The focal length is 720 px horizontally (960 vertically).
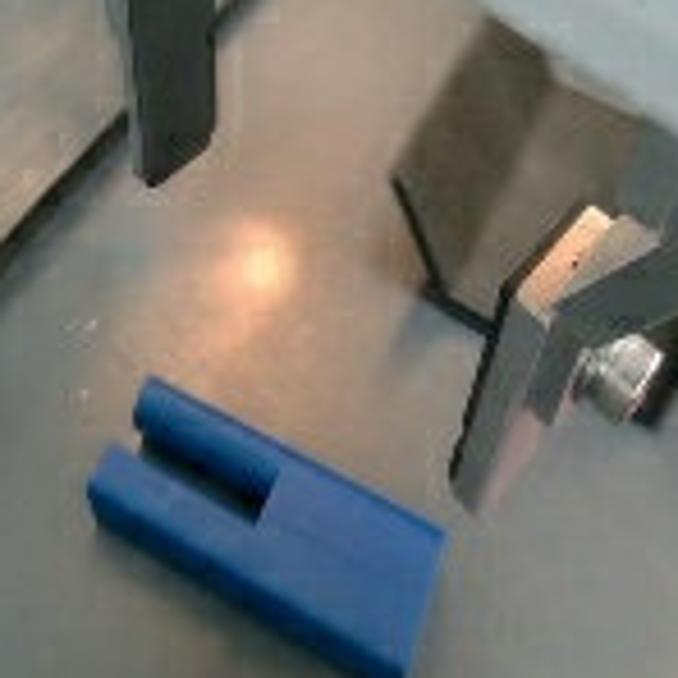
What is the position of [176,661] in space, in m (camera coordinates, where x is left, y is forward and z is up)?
(0.046, 0.193, -0.068)

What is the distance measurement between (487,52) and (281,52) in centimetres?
10.0

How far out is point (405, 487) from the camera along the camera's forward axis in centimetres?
23.0

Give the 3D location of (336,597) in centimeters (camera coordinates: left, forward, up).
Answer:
(0.1, 19.2, -5.3)

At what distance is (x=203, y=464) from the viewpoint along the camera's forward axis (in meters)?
0.219

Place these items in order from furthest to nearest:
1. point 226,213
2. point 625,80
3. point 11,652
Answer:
point 226,213 → point 11,652 → point 625,80

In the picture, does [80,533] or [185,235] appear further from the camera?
[185,235]

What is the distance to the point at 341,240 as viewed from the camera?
0.940 feet

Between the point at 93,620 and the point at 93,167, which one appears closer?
the point at 93,620

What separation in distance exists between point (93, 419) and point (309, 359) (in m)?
0.075

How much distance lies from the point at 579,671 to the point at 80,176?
231 mm

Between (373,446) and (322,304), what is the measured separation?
0.164 ft

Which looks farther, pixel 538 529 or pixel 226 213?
pixel 226 213

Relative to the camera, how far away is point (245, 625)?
0.659 ft

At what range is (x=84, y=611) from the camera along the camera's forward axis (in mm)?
198

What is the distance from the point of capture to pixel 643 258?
3.75 inches

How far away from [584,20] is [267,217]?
224mm

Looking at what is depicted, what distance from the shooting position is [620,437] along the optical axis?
0.249 metres

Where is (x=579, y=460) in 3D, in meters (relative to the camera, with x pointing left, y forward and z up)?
(-0.078, 0.242, -0.030)

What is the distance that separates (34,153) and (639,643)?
24.3 centimetres

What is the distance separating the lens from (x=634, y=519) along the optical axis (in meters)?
0.232

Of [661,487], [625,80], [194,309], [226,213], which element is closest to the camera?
[625,80]

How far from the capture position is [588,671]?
0.204 metres
